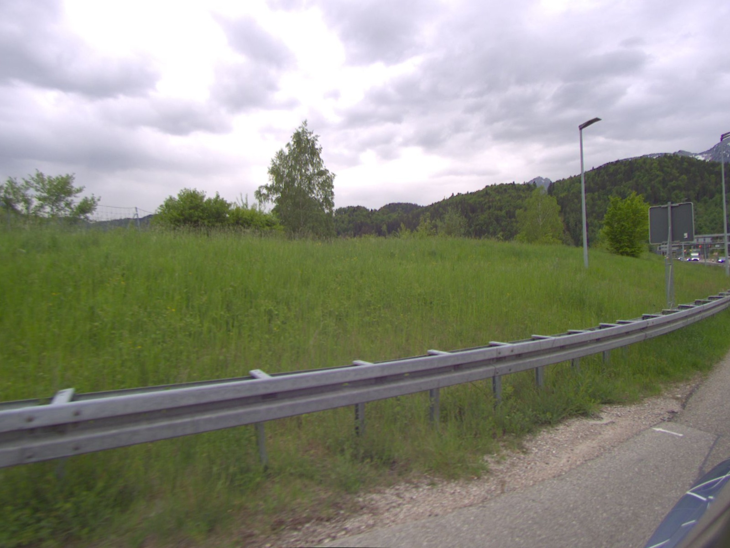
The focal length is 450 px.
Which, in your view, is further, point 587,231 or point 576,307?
point 587,231

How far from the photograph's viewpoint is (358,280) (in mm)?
8804

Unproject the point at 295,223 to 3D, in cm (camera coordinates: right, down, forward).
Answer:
(-573, -404, 3716)

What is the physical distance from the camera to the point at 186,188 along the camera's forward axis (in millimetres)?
17751

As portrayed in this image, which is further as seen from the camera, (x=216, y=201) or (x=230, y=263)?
(x=216, y=201)

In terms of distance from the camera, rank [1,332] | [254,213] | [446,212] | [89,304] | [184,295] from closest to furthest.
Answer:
[1,332]
[89,304]
[184,295]
[254,213]
[446,212]

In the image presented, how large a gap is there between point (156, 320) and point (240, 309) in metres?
1.10

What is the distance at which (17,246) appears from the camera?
780 cm

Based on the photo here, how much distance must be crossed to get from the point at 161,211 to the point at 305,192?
21.4 meters

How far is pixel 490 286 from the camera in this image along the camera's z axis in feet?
34.2

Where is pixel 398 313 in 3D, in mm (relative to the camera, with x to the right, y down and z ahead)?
(591, 658, 8024)

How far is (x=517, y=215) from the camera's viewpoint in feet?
185

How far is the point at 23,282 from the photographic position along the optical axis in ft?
19.7

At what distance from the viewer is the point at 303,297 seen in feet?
23.7

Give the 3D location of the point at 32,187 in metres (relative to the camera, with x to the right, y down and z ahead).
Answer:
(-9.51, -2.36, 12.35)

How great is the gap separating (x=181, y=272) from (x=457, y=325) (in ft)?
15.4

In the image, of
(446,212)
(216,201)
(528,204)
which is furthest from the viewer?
(528,204)

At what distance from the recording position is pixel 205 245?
9931 millimetres

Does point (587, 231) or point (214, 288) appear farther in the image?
point (587, 231)

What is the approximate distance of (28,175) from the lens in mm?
12145

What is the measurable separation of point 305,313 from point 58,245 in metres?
5.86

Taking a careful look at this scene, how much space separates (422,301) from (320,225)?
1138 inches

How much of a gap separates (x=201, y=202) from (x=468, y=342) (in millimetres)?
13236
